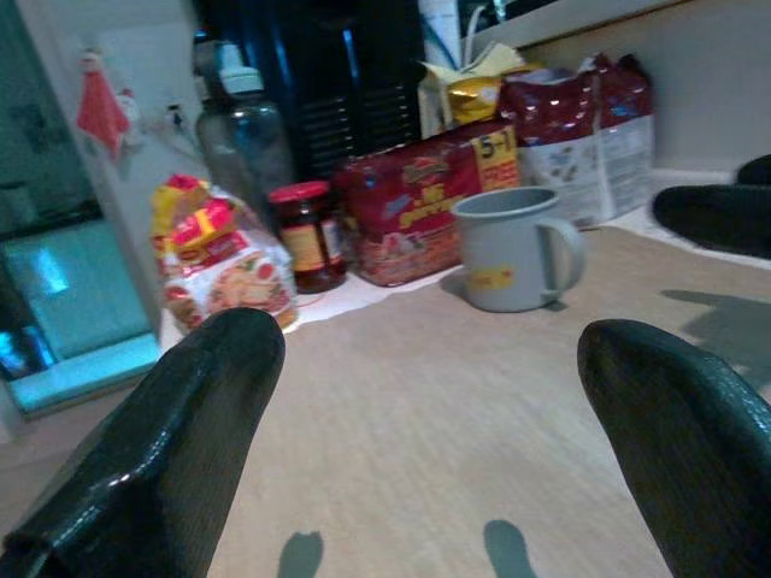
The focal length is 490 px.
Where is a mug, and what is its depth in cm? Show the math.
Position in the image: (511, 248)
Edges: (463, 257), (584, 240)
Span in pixels = sqrt((584 - 463)^2 + (257 - 240)^2) = 122 px
Actual span ≈ 9.0 cm
Distance = focal length * actual span / span in pixels = 490 * 9.0 / 122 = 36.1 cm
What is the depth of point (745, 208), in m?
0.200
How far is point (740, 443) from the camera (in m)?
0.060
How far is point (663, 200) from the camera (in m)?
0.233
